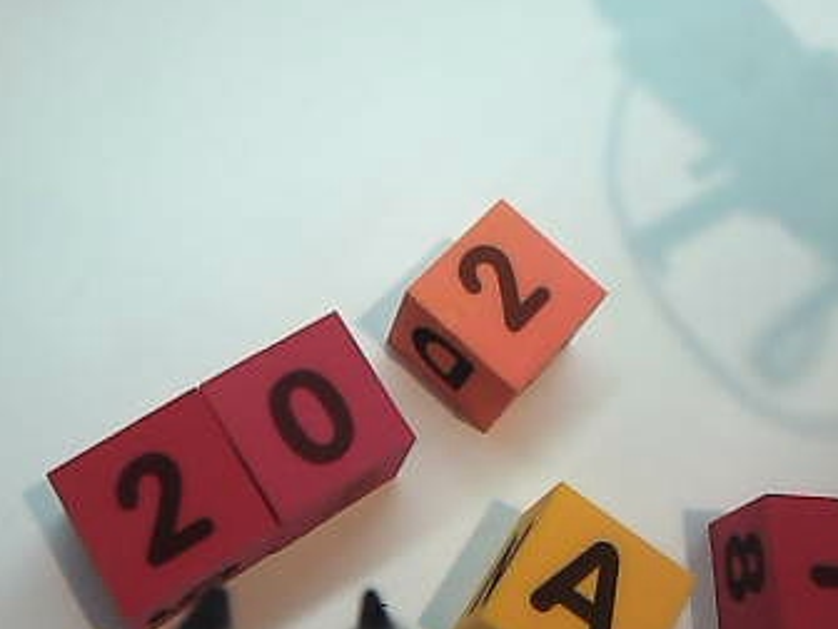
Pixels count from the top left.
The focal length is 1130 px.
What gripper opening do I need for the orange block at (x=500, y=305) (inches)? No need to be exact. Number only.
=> 3
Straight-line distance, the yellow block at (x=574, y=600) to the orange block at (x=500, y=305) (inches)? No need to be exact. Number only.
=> 4
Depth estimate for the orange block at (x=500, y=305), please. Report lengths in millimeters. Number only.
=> 382
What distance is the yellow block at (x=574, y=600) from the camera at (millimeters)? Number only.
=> 342
